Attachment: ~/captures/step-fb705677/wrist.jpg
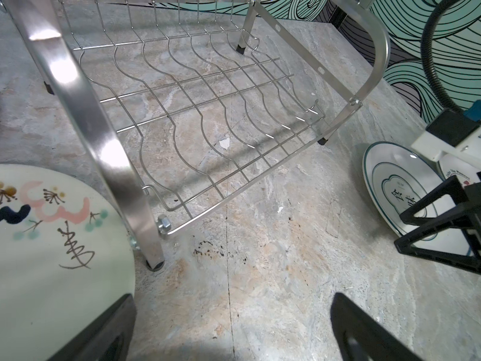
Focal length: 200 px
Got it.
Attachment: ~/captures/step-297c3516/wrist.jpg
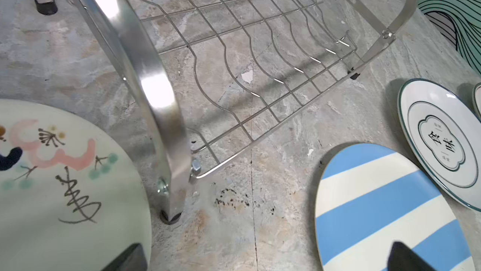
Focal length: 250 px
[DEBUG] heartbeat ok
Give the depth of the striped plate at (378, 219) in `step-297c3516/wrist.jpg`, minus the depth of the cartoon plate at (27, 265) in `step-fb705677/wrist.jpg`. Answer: 120 mm.
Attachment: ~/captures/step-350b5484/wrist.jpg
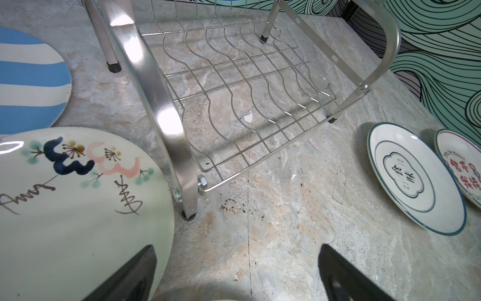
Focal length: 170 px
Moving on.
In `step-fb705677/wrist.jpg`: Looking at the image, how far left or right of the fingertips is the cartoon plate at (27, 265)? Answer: 158 mm left.
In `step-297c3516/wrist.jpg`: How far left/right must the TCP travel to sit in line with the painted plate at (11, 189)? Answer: 169 mm left.
